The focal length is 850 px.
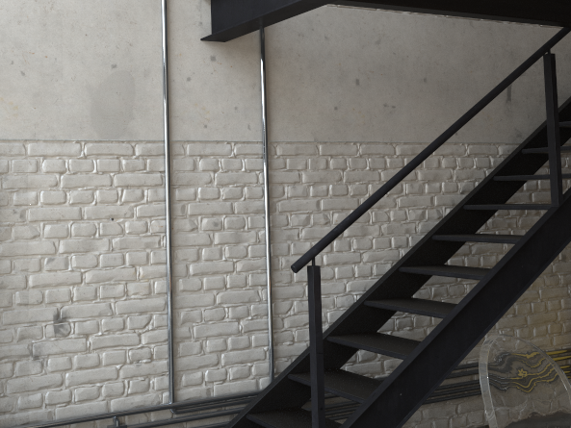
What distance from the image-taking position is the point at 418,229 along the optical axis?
515 centimetres

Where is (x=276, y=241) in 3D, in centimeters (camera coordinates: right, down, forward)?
(-5, 15, 465)

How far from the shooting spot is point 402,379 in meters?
3.92

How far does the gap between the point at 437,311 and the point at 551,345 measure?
1.82m

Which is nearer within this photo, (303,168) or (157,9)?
(157,9)

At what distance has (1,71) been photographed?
3.87m

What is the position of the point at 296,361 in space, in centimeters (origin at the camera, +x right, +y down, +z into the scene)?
(5, 75, 449)

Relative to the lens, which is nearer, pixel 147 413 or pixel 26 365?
pixel 26 365

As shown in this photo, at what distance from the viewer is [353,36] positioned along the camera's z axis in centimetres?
490

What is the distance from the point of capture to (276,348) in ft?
15.3

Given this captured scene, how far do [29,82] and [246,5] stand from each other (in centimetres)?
111

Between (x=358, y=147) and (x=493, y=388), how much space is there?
230 centimetres

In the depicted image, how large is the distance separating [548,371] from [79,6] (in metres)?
2.66

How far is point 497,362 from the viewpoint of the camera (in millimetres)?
2913

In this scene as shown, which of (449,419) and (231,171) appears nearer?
(231,171)

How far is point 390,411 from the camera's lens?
389 cm

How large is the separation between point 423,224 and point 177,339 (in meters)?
1.69

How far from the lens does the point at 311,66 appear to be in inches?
187

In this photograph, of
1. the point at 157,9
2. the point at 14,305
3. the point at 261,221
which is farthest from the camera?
the point at 261,221

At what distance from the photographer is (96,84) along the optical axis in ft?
13.5

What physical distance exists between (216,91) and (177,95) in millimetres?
224

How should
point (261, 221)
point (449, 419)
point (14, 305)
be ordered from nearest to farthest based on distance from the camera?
point (14, 305) → point (261, 221) → point (449, 419)

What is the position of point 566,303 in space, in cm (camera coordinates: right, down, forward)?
(184, 58, 579)
